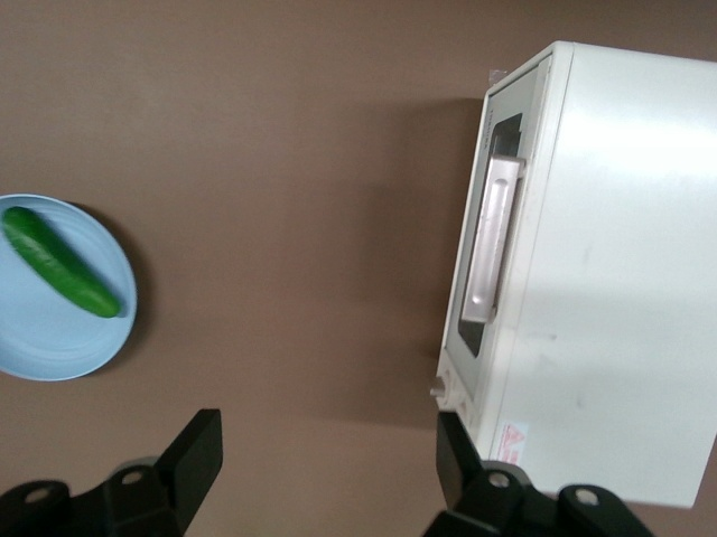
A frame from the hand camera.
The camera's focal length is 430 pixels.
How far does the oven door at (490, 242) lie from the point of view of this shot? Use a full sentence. The oven door at (490, 242) appears at a camera distance of 340 millimeters.
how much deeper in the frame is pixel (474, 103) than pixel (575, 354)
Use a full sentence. Relative to pixel (575, 354), pixel (474, 103) is further back by 158 millimeters.
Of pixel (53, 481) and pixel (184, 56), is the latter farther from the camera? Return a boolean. True
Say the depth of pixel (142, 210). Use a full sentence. The z-distance from the camera to pixel (142, 210) is 515 millimeters.
